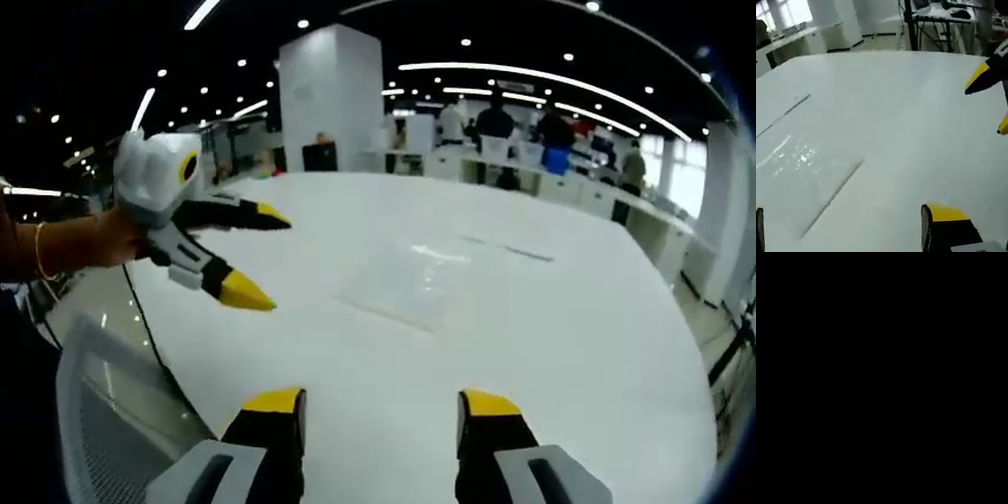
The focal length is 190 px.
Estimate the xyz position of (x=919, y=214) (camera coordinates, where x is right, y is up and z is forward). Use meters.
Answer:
(0.057, -0.120, 0.236)

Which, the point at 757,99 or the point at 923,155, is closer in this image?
the point at 923,155

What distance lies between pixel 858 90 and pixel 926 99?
209 mm

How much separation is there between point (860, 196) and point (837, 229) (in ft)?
0.208

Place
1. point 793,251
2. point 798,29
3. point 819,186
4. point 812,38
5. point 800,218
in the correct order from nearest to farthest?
point 793,251, point 800,218, point 819,186, point 812,38, point 798,29

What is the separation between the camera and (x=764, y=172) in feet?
1.053

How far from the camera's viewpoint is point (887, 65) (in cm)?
68.7

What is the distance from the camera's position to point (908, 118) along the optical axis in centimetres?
41.2

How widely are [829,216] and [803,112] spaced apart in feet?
1.114

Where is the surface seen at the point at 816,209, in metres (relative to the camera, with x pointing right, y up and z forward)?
(-0.095, -0.129, 0.255)

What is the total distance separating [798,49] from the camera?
2.920 metres

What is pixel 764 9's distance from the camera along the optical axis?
4585 millimetres

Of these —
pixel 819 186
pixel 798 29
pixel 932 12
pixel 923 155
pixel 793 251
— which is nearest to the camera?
pixel 793 251

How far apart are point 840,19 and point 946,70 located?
13.671 feet

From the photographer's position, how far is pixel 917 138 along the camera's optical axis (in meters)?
0.357

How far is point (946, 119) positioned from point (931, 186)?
169 millimetres

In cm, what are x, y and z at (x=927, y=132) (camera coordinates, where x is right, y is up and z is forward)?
(9.2, -1.2, 36.7)

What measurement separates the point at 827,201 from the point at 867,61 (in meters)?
0.640

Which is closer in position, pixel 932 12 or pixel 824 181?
pixel 824 181

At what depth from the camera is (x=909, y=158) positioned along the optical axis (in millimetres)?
320

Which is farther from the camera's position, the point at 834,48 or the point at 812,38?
the point at 834,48

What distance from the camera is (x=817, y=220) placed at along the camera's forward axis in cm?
23.8

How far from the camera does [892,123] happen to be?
1.325 ft
